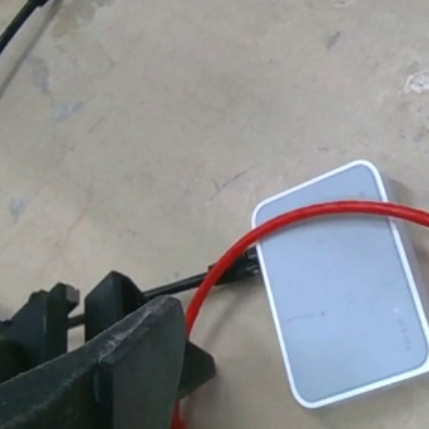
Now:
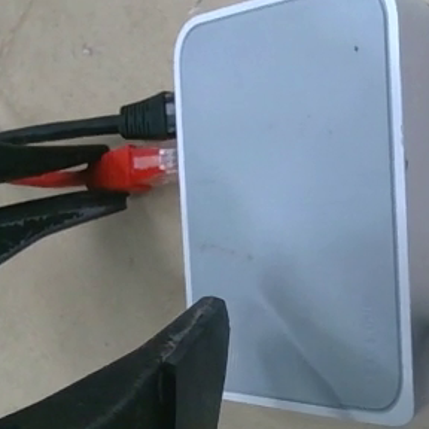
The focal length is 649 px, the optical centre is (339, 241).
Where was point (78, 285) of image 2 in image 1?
hidden
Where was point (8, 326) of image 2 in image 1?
out of view
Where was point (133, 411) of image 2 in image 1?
on the gripper
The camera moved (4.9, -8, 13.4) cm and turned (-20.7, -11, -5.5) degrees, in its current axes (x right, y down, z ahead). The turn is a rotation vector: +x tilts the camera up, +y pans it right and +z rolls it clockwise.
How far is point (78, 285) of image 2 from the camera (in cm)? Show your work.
Same point in image 1: hidden, so can't triangulate
Estimated depth ≈ 24.3 cm
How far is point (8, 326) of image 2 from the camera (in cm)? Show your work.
Same point in image 1: out of view, so can't triangulate
Estimated depth ≈ 27.2 cm
